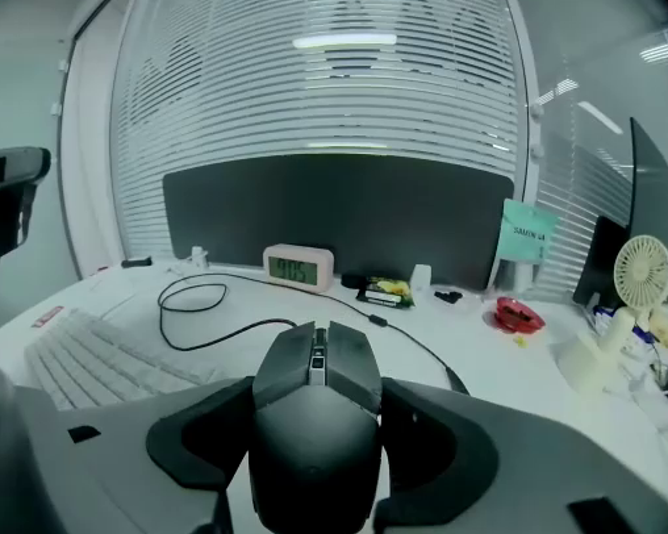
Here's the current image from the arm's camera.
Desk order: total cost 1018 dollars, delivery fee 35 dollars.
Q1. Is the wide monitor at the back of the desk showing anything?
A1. No, its screen looks dark and blank.

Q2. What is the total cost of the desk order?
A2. The total cost is 1018 dollars.

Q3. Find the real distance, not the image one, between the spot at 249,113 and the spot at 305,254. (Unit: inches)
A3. Approximately 14.9 in.

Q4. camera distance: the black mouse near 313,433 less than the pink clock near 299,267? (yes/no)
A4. Yes.

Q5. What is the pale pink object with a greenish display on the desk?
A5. A digital clock

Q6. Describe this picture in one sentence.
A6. A gripper holds a black computer mouse over a white office desk with a keyboard, a wide dark monitor, a small digital clock and a little fan.

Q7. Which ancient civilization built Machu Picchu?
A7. The Inca

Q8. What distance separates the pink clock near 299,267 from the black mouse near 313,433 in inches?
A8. Approximately 12.4 in.

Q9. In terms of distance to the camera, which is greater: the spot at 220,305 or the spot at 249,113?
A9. The spot at 249,113.

